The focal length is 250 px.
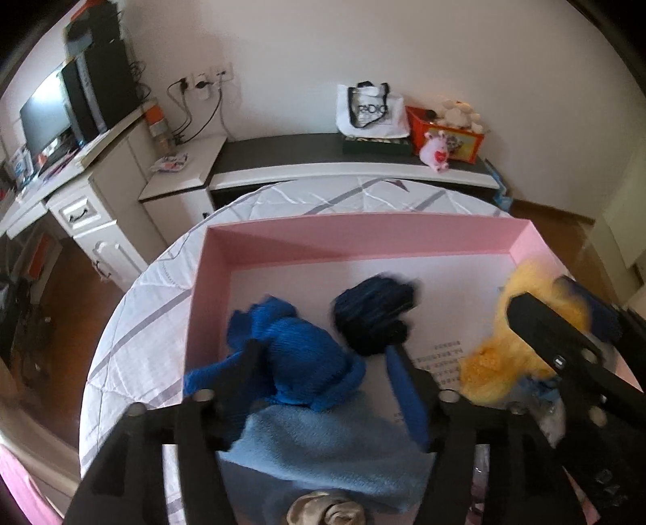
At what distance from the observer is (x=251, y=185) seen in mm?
899

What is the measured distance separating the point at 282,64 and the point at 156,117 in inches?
24.43

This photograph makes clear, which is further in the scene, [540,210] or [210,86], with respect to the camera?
[540,210]

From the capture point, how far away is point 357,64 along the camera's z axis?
0.791 meters

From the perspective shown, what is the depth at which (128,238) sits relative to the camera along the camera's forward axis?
83.7 centimetres

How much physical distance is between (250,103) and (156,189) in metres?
0.552

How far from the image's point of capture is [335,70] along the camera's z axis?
0.814m

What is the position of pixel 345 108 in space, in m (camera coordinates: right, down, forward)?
(0.076, -0.703, 0.876)

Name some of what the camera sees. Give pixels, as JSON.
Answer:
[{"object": "light blue cloth", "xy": [323, 448]}, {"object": "pink box", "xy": [283, 234]}, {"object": "dark navy knitted ball", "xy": [376, 315]}]

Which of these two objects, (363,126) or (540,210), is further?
(540,210)

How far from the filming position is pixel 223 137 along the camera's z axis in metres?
1.037

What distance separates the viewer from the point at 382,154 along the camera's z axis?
0.990 meters

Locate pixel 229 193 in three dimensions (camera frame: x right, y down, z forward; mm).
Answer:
(-383, -355, 936)

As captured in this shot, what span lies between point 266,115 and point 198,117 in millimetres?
327

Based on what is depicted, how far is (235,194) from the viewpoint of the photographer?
0.947 meters

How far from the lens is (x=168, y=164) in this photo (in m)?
0.909

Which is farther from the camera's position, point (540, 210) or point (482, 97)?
point (540, 210)

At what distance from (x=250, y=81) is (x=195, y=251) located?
0.989 meters
